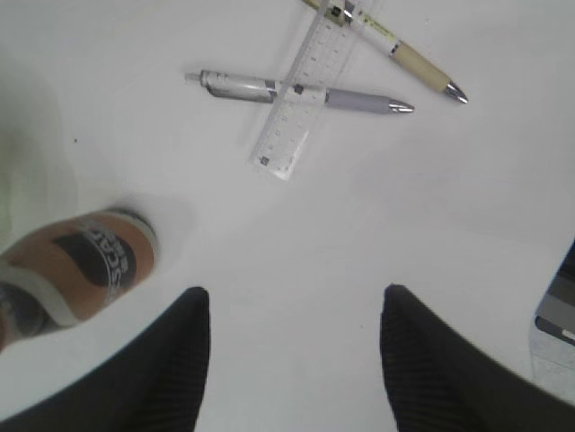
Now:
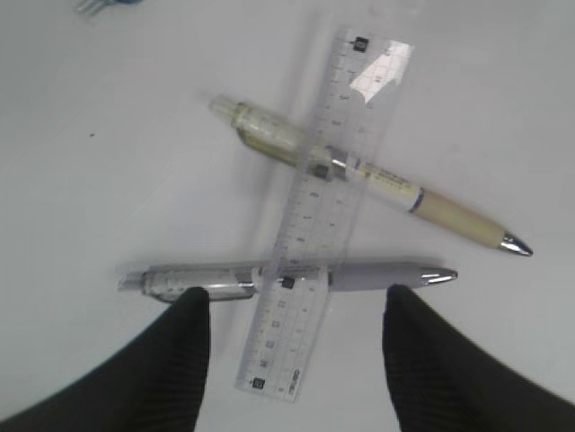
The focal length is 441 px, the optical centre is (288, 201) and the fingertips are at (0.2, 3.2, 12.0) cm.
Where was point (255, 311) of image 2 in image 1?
[272, 108]
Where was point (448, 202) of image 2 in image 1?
[416, 54]
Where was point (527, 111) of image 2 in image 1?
out of view
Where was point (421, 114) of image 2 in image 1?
out of view
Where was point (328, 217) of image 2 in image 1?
[334, 46]
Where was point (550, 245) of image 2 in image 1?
[480, 97]
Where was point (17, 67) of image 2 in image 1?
out of view
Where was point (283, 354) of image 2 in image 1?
[285, 142]
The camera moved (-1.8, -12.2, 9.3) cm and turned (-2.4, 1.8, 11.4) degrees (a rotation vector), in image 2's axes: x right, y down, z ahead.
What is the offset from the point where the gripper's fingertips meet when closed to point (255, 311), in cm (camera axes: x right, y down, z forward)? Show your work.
Match in image 1: (272, 108)
Lens distortion: small
With the camera's turn undone = (272, 108) rotated by (2.4, -1.8, -11.4) degrees = (238, 95)
Parallax in y = 95 - 311 = -216 px
Pixels from centre = 95 - 201 = -106 px
Depth = (focal length · move down - pixels from centre · move ahead) / parallax = (441 · (-12.2) - (-106) · 9.3) / (-216) = (-5380.2 - (-985.8)) / (-216) = -4394.4 / (-216) = 20.3 cm
Right of the camera = (x - centre x) · depth / focal length = (255 - 288) · 20.3 / 441 = -1.5 cm
Down from the camera = (y - centre y) · depth / focal length = (311 - 201) · 20.3 / 441 = 5.1 cm
Offset = (right, down, depth) - fingertips = (-1.5, 5.1, 20.3) - (0.2, 3.2, 12.0) = (-1.7, 1.9, 8.3) cm
Is that point where the fingertips would close? no
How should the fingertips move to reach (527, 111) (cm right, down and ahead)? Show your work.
Match in image 1: out of view, so can't triangulate
Estimated depth ≈ 17.9 cm
Right of the camera = (x - centre x) · depth / focal length = (527 - 288) · 17.9 / 441 = 9.7 cm
Down from the camera = (y - centre y) · depth / focal length = (111 - 201) · 17.9 / 441 = -3.7 cm
Offset = (right, down, depth) - fingertips = (9.7, -3.7, 17.9) - (0.2, 3.2, 12.0) = (9.5, -6.9, 5.9) cm
Is that point where the fingertips would close? no
